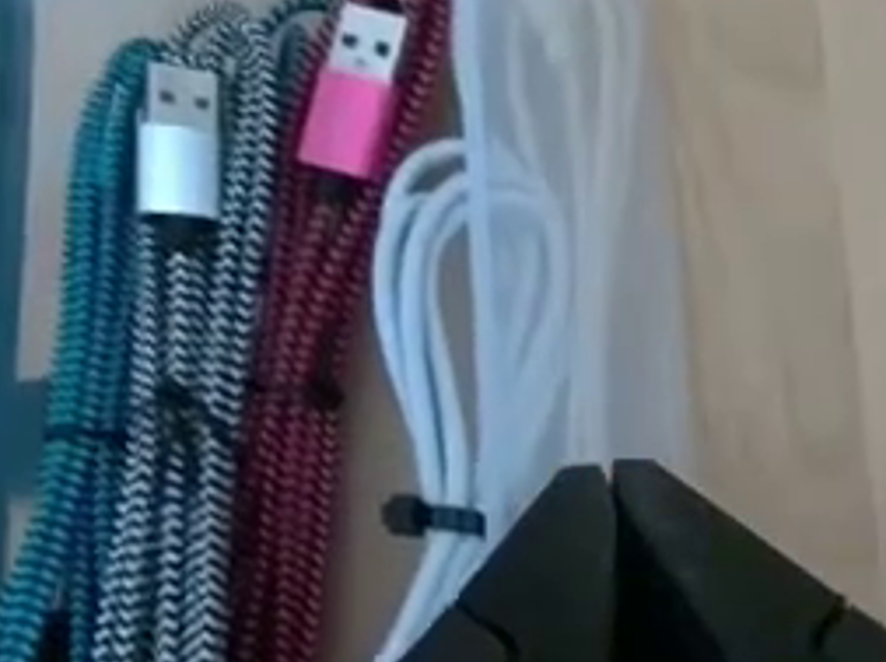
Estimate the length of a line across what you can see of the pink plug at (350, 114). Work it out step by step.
Real size ≈ 2.9 cm
Opposite edges: (335, 174), (378, 12)
Size in the image = sqrt((378 - 335)^2 + (174 - 12)^2) = 168 px
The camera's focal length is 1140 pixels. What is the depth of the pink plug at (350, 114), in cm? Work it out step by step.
Depth = focal length * real size / size in the image = 1140 * 2.9 / 168 = 19.7 cm
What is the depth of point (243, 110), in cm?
19.6
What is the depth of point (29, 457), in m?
0.245
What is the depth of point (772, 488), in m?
0.173
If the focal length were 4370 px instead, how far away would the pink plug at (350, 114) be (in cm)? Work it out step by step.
Depth = focal length * real size / size in the image = 4370 * 2.9 / 168 = 75.4 cm
